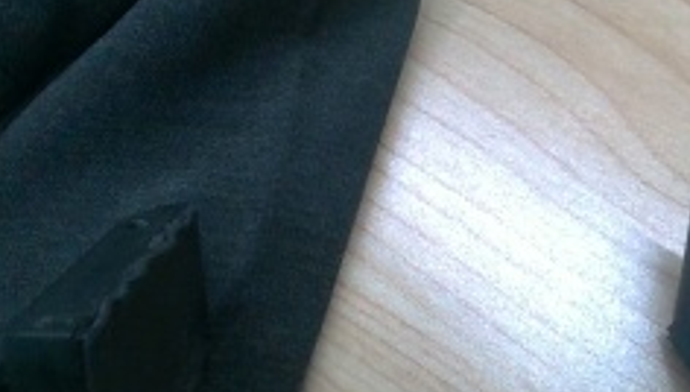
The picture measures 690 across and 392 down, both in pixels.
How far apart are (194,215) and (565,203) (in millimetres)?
64

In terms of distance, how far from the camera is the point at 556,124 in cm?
11.8

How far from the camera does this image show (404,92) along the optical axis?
0.419ft

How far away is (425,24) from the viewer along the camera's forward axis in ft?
0.436

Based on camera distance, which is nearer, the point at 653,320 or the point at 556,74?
the point at 653,320

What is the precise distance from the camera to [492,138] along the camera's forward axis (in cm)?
11.9

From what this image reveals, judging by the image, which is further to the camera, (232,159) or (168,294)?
(232,159)

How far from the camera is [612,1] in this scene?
12.5cm

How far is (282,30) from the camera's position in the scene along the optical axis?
4.65 inches

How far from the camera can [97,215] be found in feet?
0.379

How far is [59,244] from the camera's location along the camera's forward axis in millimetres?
111

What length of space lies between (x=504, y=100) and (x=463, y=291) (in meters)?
0.038

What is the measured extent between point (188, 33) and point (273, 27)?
0.015 m

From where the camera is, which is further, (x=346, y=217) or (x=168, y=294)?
(x=346, y=217)

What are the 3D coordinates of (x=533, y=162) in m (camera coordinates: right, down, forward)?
(0.035, -0.006, 0.116)

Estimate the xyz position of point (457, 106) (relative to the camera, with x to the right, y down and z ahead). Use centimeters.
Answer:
(2.2, -1.7, 12.4)

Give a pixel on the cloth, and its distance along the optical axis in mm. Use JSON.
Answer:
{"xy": [59, 39], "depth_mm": 116}

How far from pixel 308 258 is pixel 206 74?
38 mm
